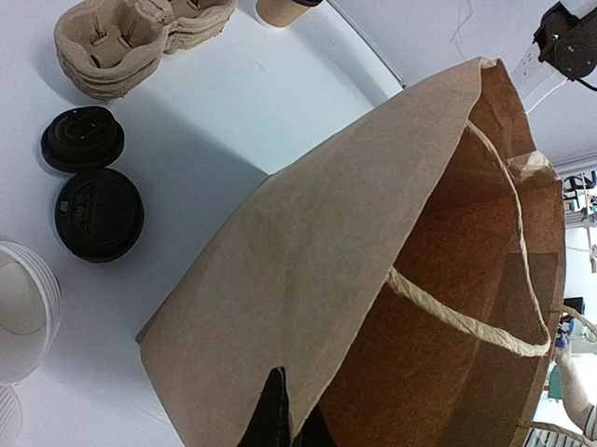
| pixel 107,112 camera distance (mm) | 276 |
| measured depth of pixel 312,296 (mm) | 94 |
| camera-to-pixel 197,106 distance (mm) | 366 |
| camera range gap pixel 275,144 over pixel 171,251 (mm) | 95 |
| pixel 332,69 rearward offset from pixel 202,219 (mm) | 158 |
